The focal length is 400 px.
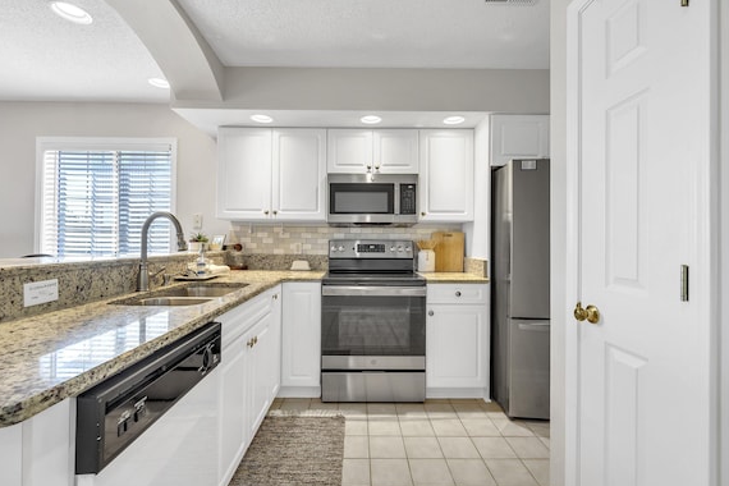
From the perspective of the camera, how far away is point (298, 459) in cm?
211

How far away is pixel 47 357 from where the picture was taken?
0.88m

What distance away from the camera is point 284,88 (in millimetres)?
2907

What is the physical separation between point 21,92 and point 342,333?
12.0ft

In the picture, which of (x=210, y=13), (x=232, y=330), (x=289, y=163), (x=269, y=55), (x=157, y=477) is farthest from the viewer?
(x=289, y=163)

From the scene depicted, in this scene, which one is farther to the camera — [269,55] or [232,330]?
[269,55]

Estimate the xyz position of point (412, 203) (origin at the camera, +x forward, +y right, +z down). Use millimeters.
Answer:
(3240, 389, -318)

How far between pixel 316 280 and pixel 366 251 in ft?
2.33

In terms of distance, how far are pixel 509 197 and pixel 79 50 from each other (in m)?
3.20

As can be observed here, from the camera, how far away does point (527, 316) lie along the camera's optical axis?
105 inches

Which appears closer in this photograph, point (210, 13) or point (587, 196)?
point (587, 196)

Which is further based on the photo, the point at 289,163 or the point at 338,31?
the point at 289,163

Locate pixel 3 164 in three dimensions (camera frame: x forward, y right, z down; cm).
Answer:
(379, -346, -76)

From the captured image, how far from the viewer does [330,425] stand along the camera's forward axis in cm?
252

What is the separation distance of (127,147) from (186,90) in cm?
148

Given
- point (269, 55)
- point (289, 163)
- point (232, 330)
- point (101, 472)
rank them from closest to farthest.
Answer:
point (101, 472) < point (232, 330) < point (269, 55) < point (289, 163)

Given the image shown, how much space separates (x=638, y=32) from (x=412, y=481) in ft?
6.63

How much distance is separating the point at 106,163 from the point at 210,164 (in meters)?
1.02

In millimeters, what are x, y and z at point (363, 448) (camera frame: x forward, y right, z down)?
(2254, -4, 1155)

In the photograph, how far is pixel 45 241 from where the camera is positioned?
3.84 metres

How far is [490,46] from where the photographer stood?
2643mm

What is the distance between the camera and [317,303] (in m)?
2.95

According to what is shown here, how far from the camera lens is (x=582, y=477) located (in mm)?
1430
